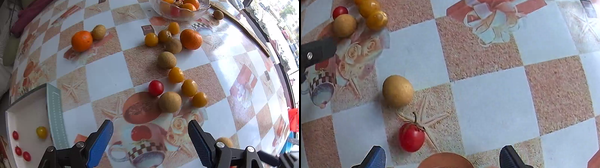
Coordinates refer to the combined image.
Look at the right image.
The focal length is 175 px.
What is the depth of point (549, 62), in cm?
13.4
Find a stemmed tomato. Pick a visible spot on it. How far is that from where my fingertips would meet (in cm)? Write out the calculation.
Where the fingertips would meet: at (443, 150), depth: about 12.9 cm
Stemmed tomato: at (411, 137), depth: about 13.1 cm
Forward = object depth - fingertip depth = 13.1 - 12.9 = 0.2 cm
Right of the fingertips: about -2.4 cm
Down from the fingertips: about -1.0 cm
Distance = sqrt(forward^2 + right^2 + down^2) = sqrt(0.2^2 + (-2.4)^2 + (-1.0)^2) = 2.6 cm
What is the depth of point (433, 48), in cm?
15.1
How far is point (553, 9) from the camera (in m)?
0.135
